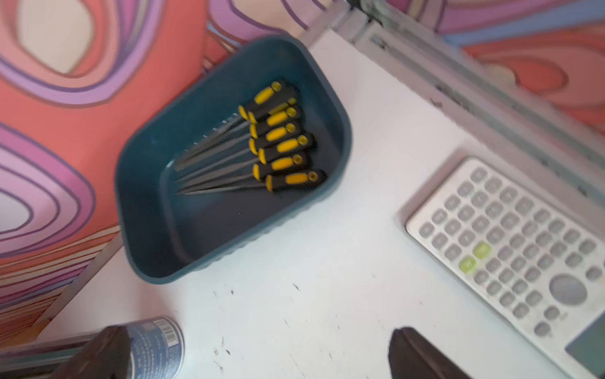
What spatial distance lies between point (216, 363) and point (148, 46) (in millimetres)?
305

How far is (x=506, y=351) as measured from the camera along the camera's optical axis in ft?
0.732

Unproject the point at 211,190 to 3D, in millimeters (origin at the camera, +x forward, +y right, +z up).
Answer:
(321, -113, -1)

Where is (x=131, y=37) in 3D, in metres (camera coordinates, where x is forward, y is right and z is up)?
(0.229, -0.157, 0.129)

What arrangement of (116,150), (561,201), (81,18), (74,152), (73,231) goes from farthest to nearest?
(73,231)
(116,150)
(74,152)
(561,201)
(81,18)

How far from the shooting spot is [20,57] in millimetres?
186

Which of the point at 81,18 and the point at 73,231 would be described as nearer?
the point at 81,18

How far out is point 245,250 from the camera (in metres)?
0.296

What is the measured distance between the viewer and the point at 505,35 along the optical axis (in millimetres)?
274

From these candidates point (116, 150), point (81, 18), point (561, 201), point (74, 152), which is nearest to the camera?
point (81, 18)

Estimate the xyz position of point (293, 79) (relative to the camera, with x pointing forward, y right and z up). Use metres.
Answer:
(0.308, -0.012, 0.116)

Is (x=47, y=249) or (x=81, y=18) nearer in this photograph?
(x=81, y=18)

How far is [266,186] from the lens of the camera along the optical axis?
301mm

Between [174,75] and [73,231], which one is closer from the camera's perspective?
[174,75]

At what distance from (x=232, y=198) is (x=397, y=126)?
191 millimetres

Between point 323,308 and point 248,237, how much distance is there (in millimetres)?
98

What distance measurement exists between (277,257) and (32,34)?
271mm

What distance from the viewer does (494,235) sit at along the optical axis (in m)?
0.227

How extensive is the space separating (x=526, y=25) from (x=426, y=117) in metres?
0.098

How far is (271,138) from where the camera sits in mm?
306

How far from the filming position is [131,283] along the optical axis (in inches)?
12.89

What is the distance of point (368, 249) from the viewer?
26.3 centimetres

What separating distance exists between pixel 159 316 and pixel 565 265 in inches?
14.65
